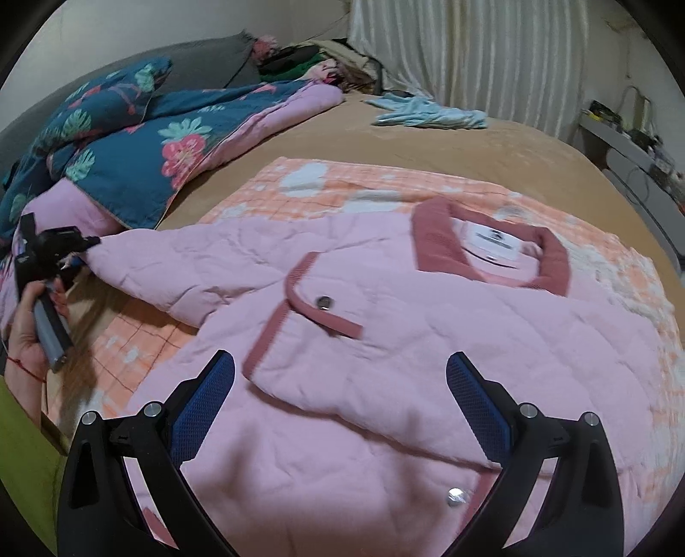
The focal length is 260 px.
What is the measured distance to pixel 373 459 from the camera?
15.3cm

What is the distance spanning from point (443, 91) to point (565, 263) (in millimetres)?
2325

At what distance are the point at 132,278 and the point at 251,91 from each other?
3.232ft

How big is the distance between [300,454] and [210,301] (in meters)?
0.171

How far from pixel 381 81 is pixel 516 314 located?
241.8 centimetres

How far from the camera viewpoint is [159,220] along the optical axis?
0.444 meters

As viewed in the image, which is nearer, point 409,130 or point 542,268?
point 542,268

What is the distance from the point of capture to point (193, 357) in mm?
209

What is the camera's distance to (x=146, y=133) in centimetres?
42.0

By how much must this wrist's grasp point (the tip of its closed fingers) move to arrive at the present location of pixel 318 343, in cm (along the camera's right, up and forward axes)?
(-1.8, -1.0, 6.4)

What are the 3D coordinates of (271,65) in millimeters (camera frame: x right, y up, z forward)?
(-485, 1512, 1333)

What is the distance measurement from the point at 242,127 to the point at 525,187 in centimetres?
72.5

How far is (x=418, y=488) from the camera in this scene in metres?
0.133

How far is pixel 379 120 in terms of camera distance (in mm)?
754

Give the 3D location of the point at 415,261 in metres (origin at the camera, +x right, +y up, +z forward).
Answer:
(0.081, 0.022, 0.277)

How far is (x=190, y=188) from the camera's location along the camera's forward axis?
0.537m

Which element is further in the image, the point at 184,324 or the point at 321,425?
the point at 184,324

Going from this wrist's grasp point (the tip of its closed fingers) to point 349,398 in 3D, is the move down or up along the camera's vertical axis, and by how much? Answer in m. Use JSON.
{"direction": "down", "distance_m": 0.041}

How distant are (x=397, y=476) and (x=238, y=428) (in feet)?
0.400

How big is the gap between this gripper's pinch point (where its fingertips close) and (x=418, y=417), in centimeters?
7.2

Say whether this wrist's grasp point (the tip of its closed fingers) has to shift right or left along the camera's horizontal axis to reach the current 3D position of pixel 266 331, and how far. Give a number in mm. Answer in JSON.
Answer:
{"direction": "left", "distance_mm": 57}

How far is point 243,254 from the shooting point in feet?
0.972

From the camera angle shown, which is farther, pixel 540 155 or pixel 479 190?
pixel 540 155

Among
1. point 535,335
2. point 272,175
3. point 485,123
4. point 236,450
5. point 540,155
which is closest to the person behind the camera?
point 236,450

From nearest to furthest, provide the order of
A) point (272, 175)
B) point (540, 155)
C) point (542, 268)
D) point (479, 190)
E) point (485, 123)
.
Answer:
1. point (542, 268)
2. point (479, 190)
3. point (272, 175)
4. point (540, 155)
5. point (485, 123)

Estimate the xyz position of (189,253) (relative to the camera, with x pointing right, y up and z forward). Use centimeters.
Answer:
(-20.1, 3.8, 30.8)

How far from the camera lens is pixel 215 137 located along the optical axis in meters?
0.521
